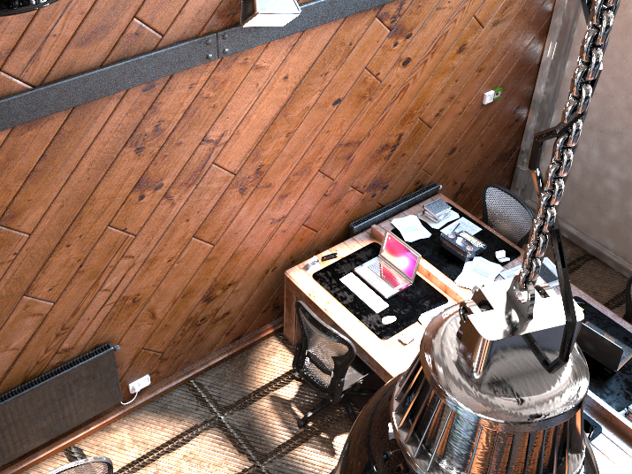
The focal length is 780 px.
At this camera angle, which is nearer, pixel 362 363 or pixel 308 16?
pixel 308 16

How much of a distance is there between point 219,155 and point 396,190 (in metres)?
2.06

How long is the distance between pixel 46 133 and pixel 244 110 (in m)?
1.36

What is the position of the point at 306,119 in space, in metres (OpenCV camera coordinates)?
(-0.07, -0.83, 5.55)

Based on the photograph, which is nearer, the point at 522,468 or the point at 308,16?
the point at 522,468

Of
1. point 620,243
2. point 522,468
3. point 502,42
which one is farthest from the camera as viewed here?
point 620,243

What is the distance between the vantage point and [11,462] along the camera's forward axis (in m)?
5.53

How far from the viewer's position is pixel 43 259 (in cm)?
473

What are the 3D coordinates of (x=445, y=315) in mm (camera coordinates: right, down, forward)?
(168, 101, 1030)

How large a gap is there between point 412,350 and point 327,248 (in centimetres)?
133

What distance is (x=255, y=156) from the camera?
542cm

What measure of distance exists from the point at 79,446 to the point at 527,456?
17.6 ft

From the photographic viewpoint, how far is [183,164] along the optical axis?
16.5ft

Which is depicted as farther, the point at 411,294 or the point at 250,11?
the point at 411,294

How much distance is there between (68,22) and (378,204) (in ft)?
11.1

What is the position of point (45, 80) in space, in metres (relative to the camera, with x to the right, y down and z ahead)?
(-1.44, -0.83, 4.08)

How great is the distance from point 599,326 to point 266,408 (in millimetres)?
2551

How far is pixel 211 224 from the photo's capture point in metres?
5.52

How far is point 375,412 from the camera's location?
3.71ft

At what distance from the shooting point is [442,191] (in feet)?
23.8

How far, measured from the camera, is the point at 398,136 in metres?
6.35

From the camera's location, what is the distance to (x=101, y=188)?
4715 millimetres

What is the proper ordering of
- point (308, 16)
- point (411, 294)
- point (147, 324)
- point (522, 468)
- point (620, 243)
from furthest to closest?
point (620, 243), point (411, 294), point (147, 324), point (308, 16), point (522, 468)
